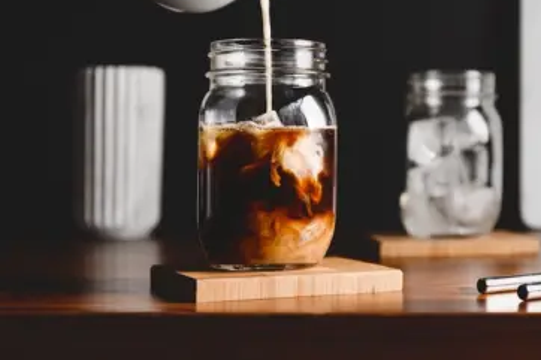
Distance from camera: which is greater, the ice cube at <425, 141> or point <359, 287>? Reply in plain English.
The ice cube at <425, 141> is further away.

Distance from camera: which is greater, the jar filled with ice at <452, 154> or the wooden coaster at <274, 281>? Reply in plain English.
The jar filled with ice is further away.

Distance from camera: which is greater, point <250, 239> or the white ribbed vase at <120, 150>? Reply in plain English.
The white ribbed vase at <120, 150> is further away.

